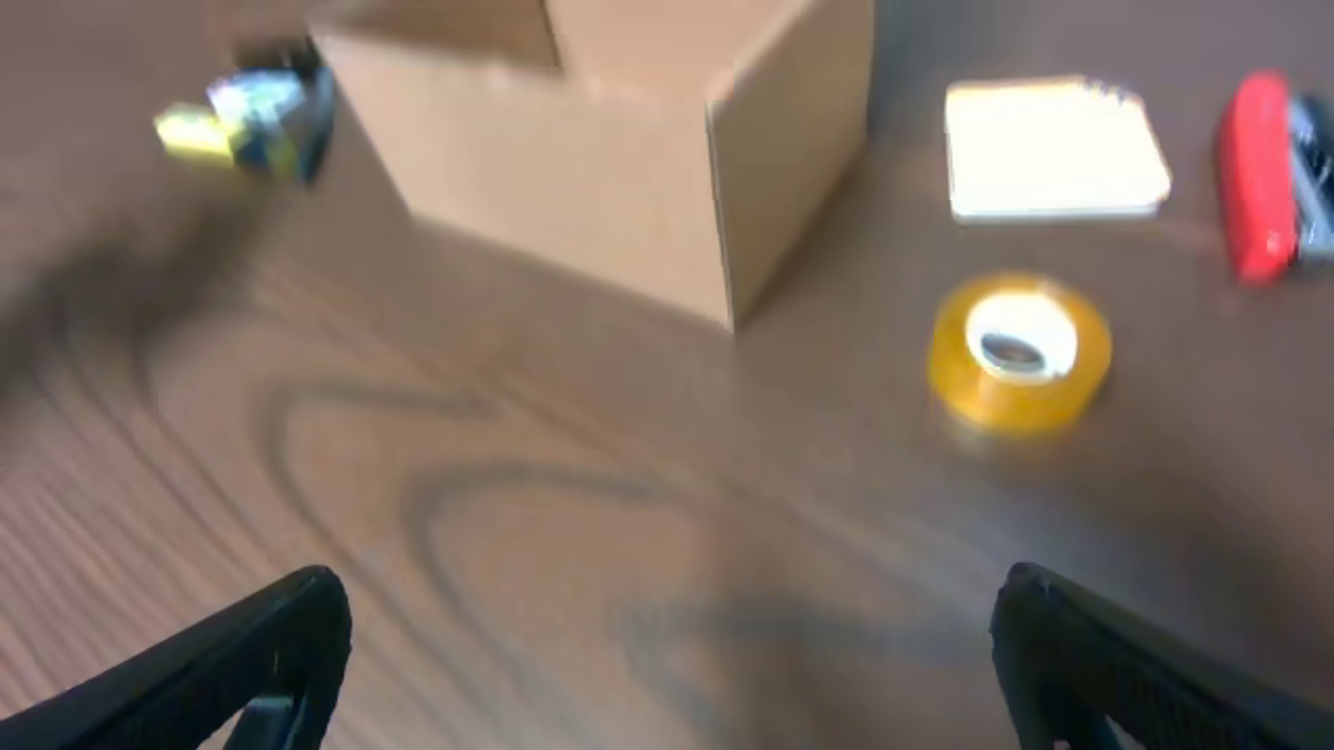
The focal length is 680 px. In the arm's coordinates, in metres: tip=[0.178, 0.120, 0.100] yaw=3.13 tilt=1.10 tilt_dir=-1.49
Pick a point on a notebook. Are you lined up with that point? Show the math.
Notebook: at (1053, 144)
Spot straight below the gripper: below the picture
Gap right in the picture ≈ 0.153 m
Gap up in the picture ≈ 0.228 m
Picture right, in the arm's axes = (cos(yaw), sin(yaw)) = (cos(3.13), sin(3.13)) = (-1.000, 0.012)
Picture up, in the arm's axes = (-sin(yaw), cos(yaw)) = (-0.012, -1.000)
Move = gap right × picture right + gap up × picture up = 0.153 × (-1.000, 0.012) + 0.228 × (-0.012, -1.000) = (-0.156, -0.226) m
New position = tip + move = (0.178, 0.120) + (-0.156, -0.226) = (0.022, -0.106) m
Distance to move = √((-0.156)² + (-0.226)²) = 0.275 m
Lined up (within 0.02 m)? 0.275 ≥ 0.02, so no
